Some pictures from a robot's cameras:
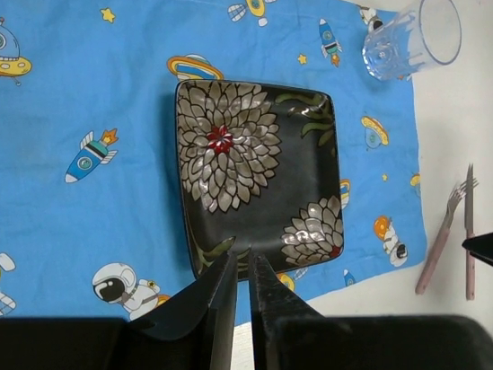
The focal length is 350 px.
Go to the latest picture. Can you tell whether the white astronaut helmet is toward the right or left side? left
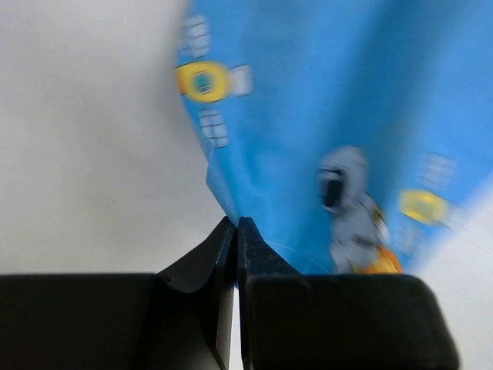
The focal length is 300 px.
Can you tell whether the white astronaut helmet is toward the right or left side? right
